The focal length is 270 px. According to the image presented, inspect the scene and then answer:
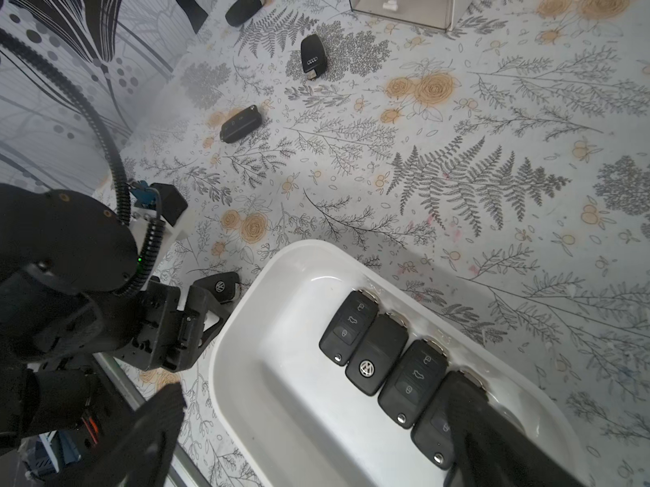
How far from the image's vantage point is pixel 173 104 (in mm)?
482

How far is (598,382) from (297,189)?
31.4 cm

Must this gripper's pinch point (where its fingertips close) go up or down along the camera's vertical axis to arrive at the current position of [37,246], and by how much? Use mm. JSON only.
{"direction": "up", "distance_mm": 50}

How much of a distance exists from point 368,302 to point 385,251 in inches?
2.18

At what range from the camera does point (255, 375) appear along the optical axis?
277 mm

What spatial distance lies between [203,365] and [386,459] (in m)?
0.21

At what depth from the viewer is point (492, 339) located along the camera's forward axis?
23.7 centimetres

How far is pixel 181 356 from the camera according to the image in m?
0.23

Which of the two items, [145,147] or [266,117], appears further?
[145,147]

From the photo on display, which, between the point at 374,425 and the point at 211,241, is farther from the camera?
the point at 211,241

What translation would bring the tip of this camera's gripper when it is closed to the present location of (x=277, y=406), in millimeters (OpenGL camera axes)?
(-44, -99, -171)

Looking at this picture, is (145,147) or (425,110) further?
(145,147)

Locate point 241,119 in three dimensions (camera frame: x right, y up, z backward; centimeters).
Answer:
(-12.1, 16.6, -38.7)

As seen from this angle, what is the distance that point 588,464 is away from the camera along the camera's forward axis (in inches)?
7.80

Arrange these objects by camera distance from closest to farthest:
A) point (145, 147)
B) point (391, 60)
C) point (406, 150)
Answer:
point (406, 150)
point (391, 60)
point (145, 147)

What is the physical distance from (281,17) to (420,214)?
0.41m

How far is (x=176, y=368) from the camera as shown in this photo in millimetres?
233

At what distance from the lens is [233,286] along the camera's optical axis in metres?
0.31

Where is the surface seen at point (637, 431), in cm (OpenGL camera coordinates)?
(21.4, -12.0, -19.6)

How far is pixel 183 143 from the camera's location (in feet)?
1.45

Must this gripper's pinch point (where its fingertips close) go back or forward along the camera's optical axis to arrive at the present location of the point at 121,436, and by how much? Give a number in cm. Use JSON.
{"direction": "back", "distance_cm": 2.8}

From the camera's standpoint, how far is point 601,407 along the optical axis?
0.20 meters

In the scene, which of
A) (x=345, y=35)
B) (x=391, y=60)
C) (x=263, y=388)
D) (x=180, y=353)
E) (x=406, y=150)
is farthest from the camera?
(x=345, y=35)

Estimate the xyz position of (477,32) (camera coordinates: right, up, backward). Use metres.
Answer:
(0.178, 0.231, -0.328)

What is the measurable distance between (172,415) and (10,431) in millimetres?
310

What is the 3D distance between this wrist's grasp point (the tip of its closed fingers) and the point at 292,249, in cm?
15.9

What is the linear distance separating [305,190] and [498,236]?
0.21 m
